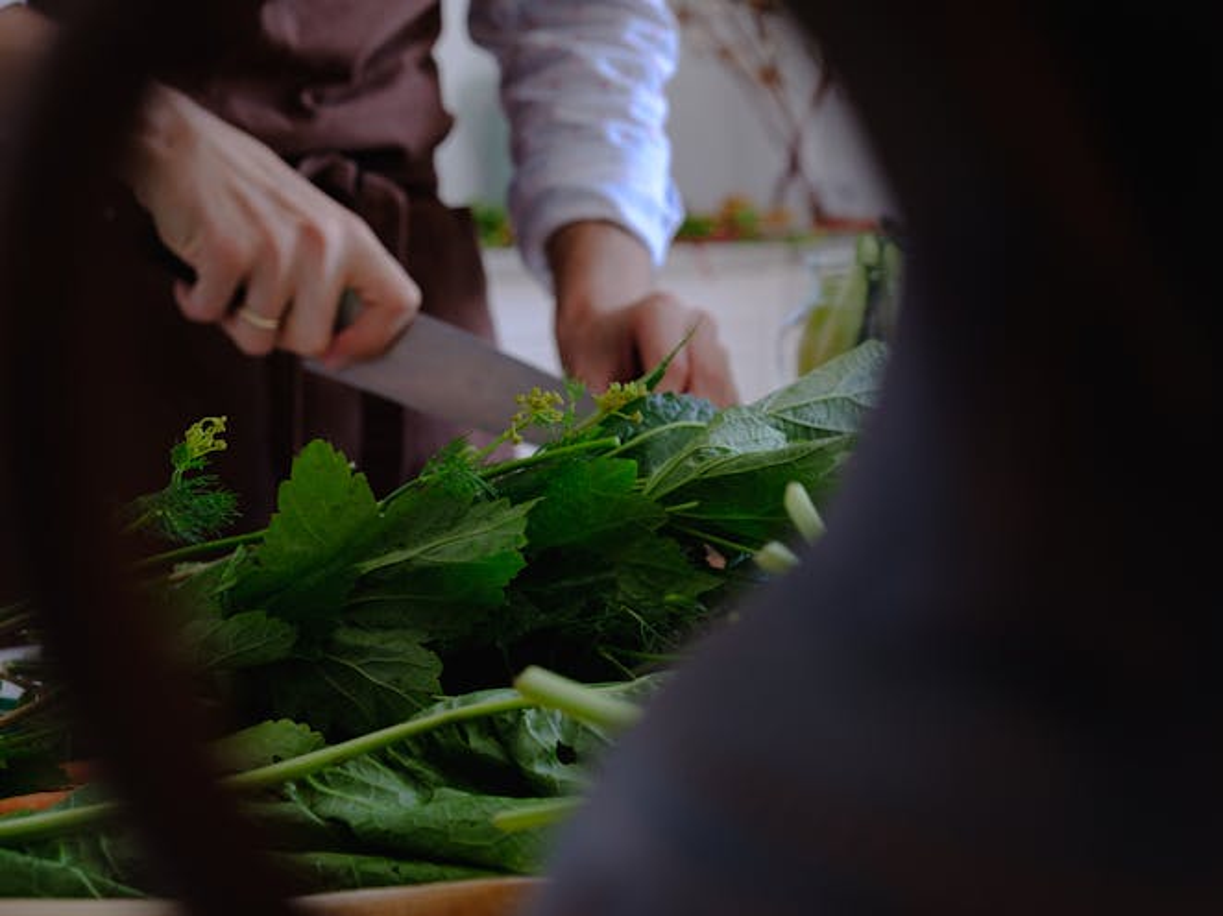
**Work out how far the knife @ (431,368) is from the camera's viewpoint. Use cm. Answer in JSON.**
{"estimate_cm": 126.3}

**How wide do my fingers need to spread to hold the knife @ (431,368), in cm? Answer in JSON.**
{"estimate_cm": 4.8}

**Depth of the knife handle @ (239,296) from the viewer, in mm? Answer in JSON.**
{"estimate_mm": 1319}

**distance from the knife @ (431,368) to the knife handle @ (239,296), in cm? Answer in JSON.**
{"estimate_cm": 13.4}

